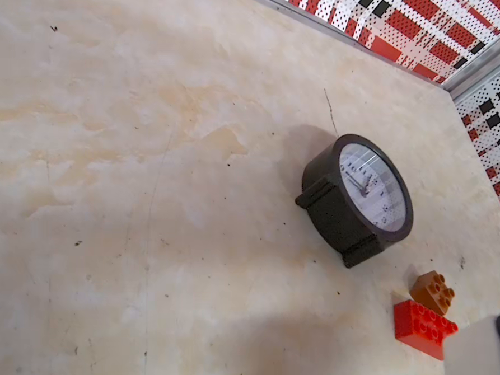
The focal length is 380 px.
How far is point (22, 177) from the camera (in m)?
0.214
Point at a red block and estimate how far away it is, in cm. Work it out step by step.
Pixel: (423, 328)
Edges: (411, 346), (429, 310)
Span in pixels = √((429 − 411)² + (346 − 310)²) = 40 px
True span ≈ 3.5 cm
Distance = focal length × true span / span in pixels = 380 × 3.5 / 40 = 33.2 cm
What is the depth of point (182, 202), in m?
0.269
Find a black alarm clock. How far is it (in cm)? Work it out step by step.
Pixel: (356, 200)
Edges: (321, 153), (391, 244)
Span in pixels = √((391 − 321)² + (244 − 153)²) = 115 px
True span ≈ 9.5 cm
Distance = focal length × true span / span in pixels = 380 × 9.5 / 115 = 31.4 cm
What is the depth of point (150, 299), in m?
0.228
